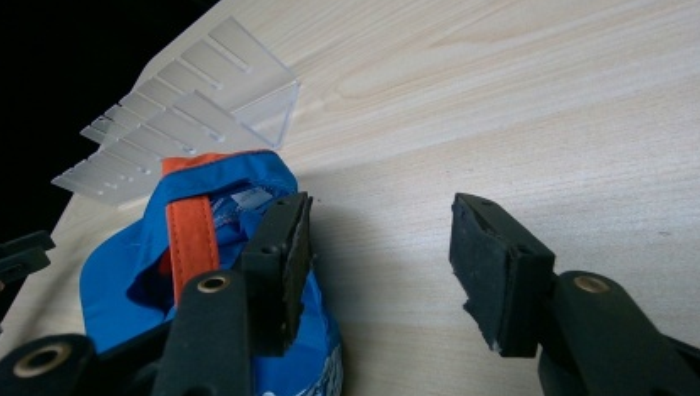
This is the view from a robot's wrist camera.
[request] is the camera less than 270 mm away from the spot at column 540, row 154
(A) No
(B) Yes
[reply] B
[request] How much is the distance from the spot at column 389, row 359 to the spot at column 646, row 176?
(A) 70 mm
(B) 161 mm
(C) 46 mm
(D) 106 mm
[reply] D
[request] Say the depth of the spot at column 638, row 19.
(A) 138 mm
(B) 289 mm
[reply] A
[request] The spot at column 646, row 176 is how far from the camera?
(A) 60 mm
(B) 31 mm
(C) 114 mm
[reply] C
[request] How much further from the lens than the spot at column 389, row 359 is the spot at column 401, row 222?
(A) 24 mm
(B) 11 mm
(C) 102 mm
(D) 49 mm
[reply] A
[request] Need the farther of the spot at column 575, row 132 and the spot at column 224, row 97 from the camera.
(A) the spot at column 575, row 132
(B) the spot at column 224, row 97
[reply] B
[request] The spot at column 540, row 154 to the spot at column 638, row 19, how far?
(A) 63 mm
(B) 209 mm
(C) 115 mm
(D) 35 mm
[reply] A
